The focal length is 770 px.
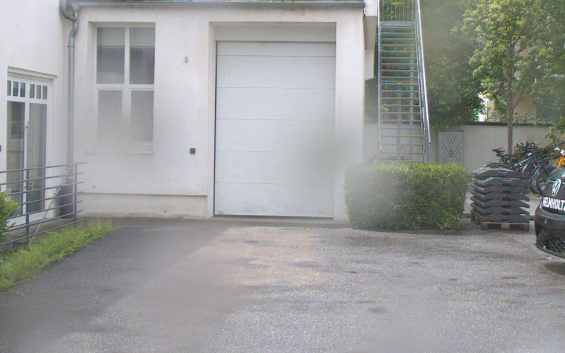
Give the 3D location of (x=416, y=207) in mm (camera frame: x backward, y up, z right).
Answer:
(-12521, -476, 2179)

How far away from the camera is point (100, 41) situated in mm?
15607

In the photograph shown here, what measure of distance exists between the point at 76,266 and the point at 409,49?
18.3 metres

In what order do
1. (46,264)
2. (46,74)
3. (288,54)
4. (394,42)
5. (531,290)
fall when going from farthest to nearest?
1. (394,42)
2. (288,54)
3. (46,74)
4. (46,264)
5. (531,290)

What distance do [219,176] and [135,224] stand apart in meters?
2.48

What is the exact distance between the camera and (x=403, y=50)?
841 inches

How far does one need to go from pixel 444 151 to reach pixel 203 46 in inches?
482

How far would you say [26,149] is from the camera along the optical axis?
45.3ft

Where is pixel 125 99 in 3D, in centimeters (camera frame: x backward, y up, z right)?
(-1880, 177, -379)

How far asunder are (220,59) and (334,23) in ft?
8.06

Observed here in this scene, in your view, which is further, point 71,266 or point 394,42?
point 394,42

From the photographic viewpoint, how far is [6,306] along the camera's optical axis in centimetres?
660

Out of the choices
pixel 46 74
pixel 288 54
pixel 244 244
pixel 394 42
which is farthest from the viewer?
pixel 394 42

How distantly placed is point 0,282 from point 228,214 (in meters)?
9.22

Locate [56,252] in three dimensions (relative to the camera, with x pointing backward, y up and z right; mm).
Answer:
(-9291, -842, -2647)

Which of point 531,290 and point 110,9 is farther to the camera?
point 110,9

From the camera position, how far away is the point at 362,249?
1026 centimetres

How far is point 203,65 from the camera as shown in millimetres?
14882

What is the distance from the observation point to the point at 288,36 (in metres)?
15.3

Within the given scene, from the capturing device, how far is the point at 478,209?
13.6 meters

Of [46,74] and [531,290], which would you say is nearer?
[531,290]

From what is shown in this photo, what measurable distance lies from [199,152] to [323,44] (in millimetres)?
3188

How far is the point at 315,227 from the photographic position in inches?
508
